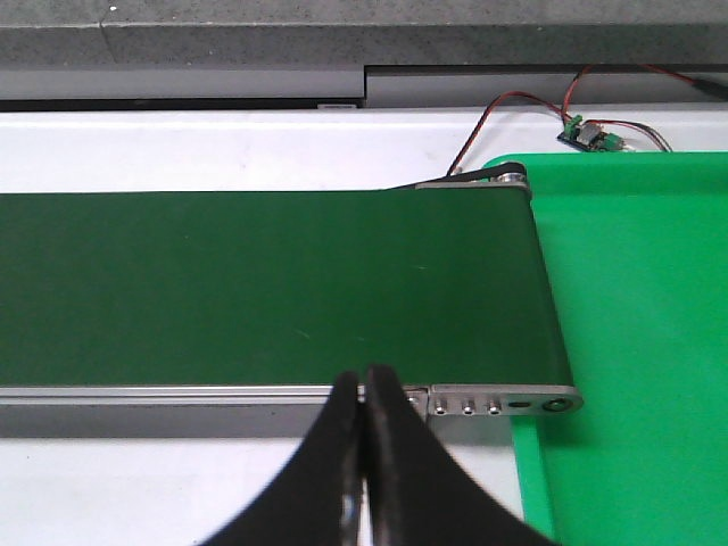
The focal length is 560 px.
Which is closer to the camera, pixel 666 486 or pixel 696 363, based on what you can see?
pixel 666 486

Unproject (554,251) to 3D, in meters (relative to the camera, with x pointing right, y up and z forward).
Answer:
(0.149, 0.006, 0.432)

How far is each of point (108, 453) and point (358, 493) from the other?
321mm

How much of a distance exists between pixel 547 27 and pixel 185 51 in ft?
1.032

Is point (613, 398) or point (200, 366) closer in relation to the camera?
point (200, 366)

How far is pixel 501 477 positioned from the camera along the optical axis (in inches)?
13.01

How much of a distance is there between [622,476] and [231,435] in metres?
0.232

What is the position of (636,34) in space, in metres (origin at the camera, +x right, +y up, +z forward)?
(0.233, 0.190, 0.476)

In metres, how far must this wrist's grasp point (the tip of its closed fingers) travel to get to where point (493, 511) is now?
0.052

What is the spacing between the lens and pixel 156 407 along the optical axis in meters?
0.309

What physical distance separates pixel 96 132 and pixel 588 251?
0.457m

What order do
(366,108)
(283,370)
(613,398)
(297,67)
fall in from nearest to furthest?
(283,370) → (613,398) → (297,67) → (366,108)

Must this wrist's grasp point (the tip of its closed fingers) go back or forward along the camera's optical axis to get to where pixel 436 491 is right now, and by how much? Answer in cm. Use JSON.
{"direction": "back", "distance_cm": 4.6}

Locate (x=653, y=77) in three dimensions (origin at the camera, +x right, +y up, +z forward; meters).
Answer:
(0.277, 0.172, 0.534)

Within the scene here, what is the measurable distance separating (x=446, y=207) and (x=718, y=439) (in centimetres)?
21.4

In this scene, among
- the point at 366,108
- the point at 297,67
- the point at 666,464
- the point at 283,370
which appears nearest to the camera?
the point at 283,370

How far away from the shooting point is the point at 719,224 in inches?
17.43

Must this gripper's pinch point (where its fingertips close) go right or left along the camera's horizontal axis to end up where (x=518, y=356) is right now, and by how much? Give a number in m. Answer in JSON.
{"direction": "right", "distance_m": 0.082}

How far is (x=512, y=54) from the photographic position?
1.624ft

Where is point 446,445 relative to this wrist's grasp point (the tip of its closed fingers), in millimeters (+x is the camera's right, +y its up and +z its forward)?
(50, -82, 228)

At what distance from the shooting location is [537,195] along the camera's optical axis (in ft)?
1.535

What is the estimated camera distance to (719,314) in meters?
0.390

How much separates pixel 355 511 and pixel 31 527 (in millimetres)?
338

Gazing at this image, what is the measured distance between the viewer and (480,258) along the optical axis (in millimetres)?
348

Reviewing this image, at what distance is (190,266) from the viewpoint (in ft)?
1.150

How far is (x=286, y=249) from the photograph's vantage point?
1.173 ft

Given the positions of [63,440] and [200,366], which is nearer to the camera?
[200,366]
